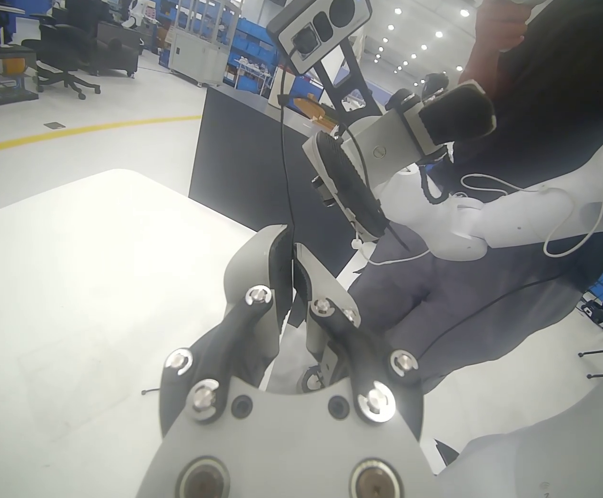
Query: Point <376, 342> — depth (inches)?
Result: 3.0in.
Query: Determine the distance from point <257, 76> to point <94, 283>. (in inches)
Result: 233.5in.
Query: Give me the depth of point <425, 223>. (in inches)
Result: 14.8in.
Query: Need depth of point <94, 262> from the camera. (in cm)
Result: 38.2cm.
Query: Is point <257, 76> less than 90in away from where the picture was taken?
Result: Nope.
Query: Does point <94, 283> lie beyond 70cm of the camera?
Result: Nope.
